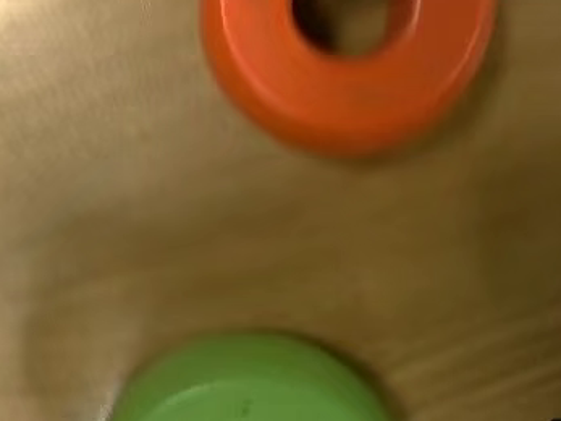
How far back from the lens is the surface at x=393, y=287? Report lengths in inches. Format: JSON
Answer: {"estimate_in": 4.5}
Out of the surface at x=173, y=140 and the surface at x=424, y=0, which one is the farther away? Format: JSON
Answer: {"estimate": "surface at x=173, y=140"}
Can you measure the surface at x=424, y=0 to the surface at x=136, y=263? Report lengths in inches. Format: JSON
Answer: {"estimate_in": 2.5}
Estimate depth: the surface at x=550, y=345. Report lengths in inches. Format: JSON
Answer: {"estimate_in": 4.6}
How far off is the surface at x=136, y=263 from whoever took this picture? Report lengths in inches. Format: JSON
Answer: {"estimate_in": 4.4}
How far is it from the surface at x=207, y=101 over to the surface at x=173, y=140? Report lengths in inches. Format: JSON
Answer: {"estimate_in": 0.3}
